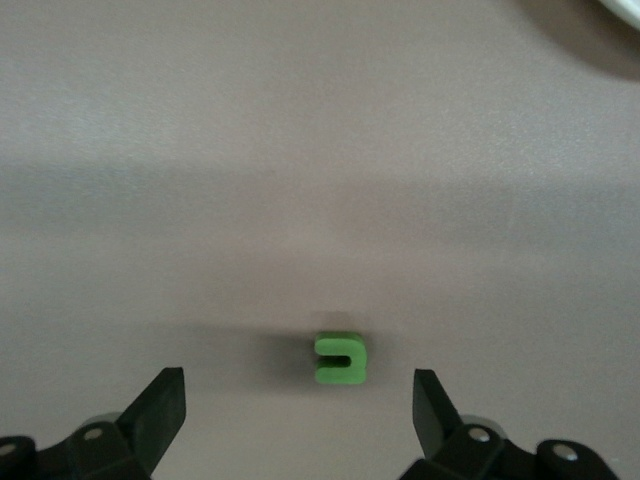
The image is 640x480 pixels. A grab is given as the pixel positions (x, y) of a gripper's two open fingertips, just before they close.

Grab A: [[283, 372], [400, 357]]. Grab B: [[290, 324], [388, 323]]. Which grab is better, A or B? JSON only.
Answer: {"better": "A", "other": "slips"}

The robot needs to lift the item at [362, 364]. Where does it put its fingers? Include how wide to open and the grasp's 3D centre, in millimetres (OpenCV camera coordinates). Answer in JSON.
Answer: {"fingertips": [[291, 354], [387, 355]], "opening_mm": 46, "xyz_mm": [8, 53, 186]}

